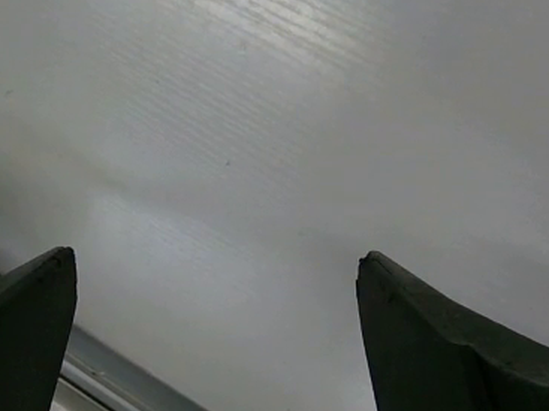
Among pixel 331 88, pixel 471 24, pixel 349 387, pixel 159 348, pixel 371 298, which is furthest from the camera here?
pixel 159 348

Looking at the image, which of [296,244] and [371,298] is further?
[296,244]

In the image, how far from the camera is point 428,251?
0.299 metres

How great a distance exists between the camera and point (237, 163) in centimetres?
31.7

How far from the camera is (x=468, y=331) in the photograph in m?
0.095

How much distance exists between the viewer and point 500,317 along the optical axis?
0.973 feet

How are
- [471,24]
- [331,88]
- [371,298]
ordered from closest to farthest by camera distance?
[371,298], [471,24], [331,88]

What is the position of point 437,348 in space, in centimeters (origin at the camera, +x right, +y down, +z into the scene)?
(2.5, 2.2, 9.1)

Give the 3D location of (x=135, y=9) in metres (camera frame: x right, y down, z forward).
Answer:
(-0.077, -0.108, 0.316)

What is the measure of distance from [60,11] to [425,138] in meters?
0.215

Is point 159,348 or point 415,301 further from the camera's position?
point 159,348

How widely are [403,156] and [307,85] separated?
0.060 meters

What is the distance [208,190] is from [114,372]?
13.5cm

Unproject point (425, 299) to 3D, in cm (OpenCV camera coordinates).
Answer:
(2.8, 1.7, 11.0)

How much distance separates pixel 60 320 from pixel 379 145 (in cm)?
19.9

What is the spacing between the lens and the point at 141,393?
14.18 inches

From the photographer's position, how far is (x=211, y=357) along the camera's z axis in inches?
13.41

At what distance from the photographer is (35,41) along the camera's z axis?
0.335m

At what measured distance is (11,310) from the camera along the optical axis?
10.6 centimetres

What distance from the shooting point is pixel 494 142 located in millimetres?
283

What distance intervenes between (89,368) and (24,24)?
215 mm

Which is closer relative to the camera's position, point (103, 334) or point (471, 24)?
point (471, 24)

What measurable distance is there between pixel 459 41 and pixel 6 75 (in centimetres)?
25.8
